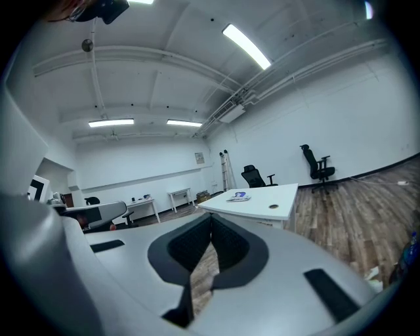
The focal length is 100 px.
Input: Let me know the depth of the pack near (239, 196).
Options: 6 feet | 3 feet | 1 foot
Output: 3 feet
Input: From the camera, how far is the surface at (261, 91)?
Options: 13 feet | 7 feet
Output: 7 feet
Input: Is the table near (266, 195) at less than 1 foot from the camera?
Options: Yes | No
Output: No
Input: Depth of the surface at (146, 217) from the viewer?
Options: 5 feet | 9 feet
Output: 9 feet
